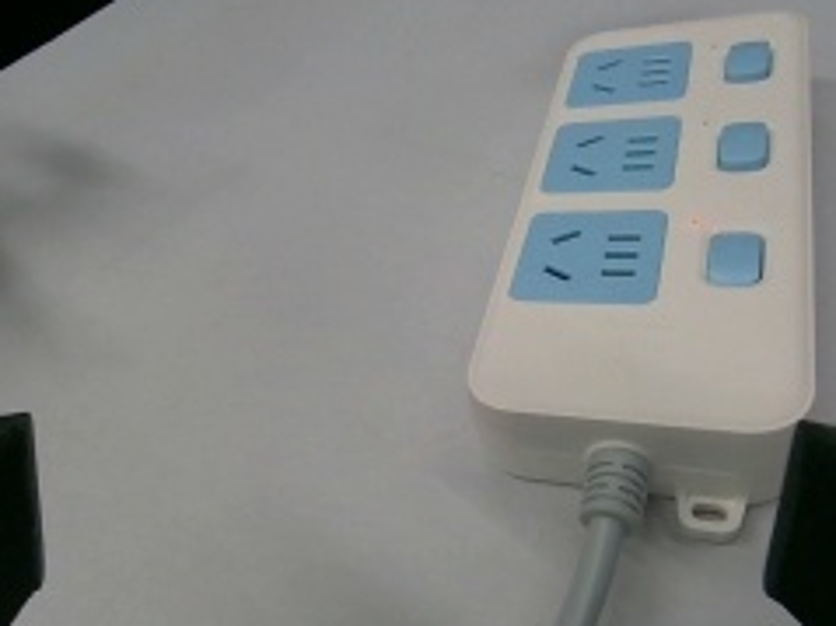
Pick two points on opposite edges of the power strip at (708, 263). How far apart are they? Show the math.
True size ≈ 7.4 cm
Edges: (522, 206), (809, 295)
Size in the image = √((809 − 522)² + (295 − 206)²) = 300 px
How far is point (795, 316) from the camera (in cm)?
16.0
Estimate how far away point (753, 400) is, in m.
0.15
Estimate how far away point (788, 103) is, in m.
0.20
